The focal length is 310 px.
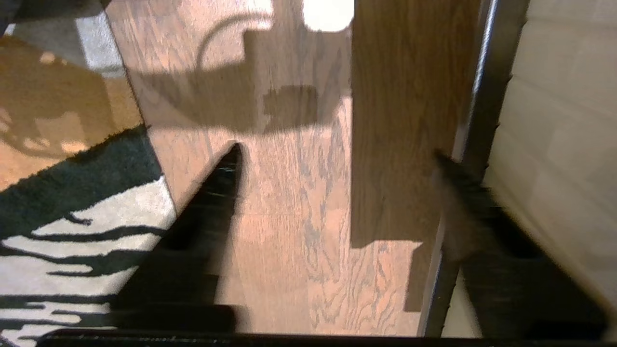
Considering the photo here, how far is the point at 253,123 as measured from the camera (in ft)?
1.45

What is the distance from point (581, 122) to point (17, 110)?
657 millimetres

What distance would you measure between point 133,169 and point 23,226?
278 millimetres

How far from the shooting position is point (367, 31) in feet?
1.21

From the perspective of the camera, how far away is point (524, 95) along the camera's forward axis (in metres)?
0.27

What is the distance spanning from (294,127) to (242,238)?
0.767ft

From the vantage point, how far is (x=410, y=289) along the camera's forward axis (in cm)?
59.0

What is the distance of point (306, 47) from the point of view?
1.255ft

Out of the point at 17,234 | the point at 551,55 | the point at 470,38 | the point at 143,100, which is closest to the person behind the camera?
the point at 551,55

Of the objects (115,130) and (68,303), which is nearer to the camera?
(115,130)

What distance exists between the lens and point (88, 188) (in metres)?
0.52

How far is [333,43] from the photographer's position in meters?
0.38

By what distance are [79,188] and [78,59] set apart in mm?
221

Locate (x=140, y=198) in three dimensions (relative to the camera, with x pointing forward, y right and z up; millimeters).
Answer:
(518, -283, -38)

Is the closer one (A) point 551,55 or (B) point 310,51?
(A) point 551,55

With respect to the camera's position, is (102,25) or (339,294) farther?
(339,294)

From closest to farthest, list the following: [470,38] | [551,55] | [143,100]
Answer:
[551,55], [470,38], [143,100]

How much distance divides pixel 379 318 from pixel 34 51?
0.72m

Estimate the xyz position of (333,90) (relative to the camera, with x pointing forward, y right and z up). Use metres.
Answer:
(0.407, 0.032, 0.112)

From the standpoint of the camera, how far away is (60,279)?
63.5 cm

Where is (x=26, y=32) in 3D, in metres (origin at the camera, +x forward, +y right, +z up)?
(0.395, -0.361, 0.183)

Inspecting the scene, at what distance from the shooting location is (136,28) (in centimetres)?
38.5

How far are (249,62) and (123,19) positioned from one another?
0.16 metres
